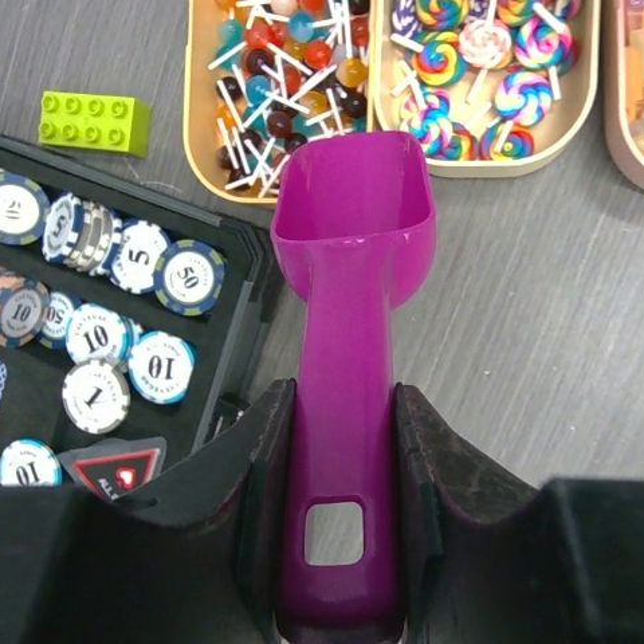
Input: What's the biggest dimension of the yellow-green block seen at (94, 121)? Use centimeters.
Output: 6.8 centimeters end to end.
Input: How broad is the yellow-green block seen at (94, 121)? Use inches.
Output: My estimate is 1.3 inches.
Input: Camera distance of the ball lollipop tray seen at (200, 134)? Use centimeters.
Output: Around 31.1 centimeters.
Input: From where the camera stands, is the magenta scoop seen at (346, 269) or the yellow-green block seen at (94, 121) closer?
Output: The magenta scoop.
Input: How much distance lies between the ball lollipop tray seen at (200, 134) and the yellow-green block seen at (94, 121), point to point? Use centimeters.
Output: Somewhere around 8.2 centimeters.
